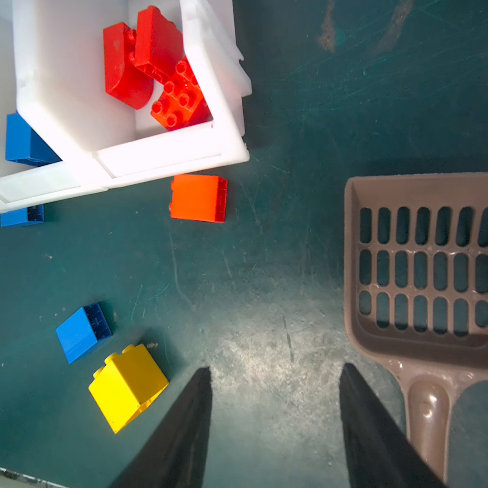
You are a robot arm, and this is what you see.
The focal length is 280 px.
(1) If a bug swapped left and right in a detector, which object would it wrongly call the right one, the brown slotted scoop at pixel [437, 232] or the yellow brick at pixel [131, 382]?
Solution: the yellow brick
(2) In a left-right mirrored copy of this photo, which side shows the red lego at pixel [128, 83], right or left?
Solution: right
(3) If a scanner read the photo column by column starting from the left, which would it reach first: the brown slotted scoop at pixel [437, 232] or the red lego at pixel [128, 83]?
Solution: the red lego
(4) Ranking the objects by how close they appear to the image's bottom edge, closest first, does the red lego at pixel [128, 83] rank above the yellow brick at pixel [131, 382]?
Solution: no
(5) If a hand at the photo's centre reaches for the yellow brick at pixel [131, 382], does it go left or right?
Solution: left
(6) Treating the picture as a map oriented with north at the top, which is further south: the blue brick at pixel [85, 329] or the brown slotted scoop at pixel [437, 232]?
Solution: the blue brick
